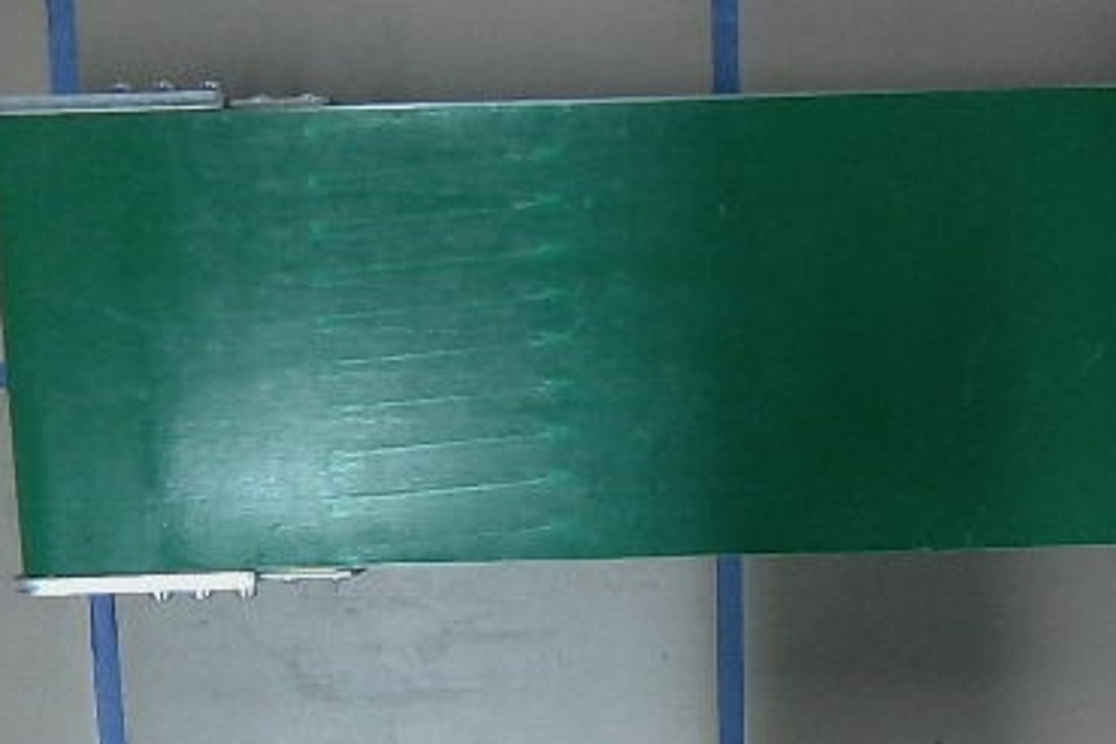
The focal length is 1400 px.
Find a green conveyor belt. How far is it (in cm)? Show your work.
Position in the image: (833, 322)
Endpoints: (801, 97), (811, 548)
Size in the image = √((811 − 801)² + (548 − 97)²) = 451 px
True size ≈ 14.5 cm
Depth = focal length × true size ÷ size in the image = 1400 × 14.5 ÷ 451 = 45.0 cm
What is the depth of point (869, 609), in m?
0.544
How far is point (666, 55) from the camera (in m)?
0.516
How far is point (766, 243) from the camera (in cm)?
45.4
